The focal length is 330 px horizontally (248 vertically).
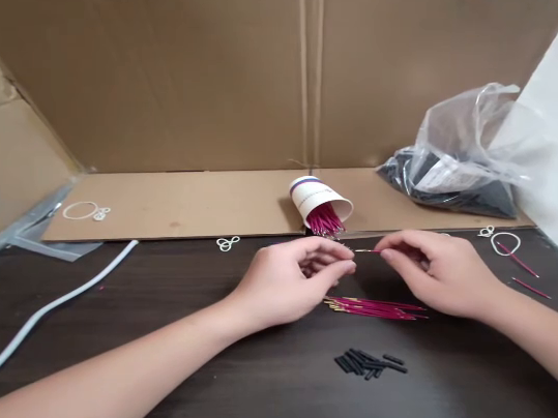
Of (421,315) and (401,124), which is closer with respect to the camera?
(421,315)

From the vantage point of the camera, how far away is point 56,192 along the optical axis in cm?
58.0

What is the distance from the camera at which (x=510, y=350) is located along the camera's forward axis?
298mm

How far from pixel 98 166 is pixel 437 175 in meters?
0.550

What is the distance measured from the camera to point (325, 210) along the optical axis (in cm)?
47.2

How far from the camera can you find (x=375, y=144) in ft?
1.848

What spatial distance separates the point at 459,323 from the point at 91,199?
572 millimetres

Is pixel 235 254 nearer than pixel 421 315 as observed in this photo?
No

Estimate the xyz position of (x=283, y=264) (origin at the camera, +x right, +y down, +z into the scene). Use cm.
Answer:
(0.6, 6.9, 30.6)

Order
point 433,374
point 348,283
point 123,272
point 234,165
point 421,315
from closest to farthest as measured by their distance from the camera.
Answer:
point 433,374 → point 421,315 → point 348,283 → point 123,272 → point 234,165

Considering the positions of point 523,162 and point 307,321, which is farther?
point 523,162

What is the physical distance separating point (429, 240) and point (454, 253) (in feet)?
0.095

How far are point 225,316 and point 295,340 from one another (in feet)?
0.308

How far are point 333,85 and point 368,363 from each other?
46.3cm

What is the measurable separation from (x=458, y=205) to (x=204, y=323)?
1.300 feet

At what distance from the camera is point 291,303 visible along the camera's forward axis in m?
0.296

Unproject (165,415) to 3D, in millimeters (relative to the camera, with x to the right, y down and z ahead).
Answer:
(-98, 239, 285)

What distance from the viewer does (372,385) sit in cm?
28.1

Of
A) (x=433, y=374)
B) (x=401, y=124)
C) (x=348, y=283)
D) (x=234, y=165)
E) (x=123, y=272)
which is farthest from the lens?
(x=234, y=165)

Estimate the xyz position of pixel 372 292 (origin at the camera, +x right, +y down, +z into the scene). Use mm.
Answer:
(113, 132, 374)

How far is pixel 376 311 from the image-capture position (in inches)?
13.62

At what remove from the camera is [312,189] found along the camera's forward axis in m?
0.456

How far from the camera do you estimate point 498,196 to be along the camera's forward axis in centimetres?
44.1
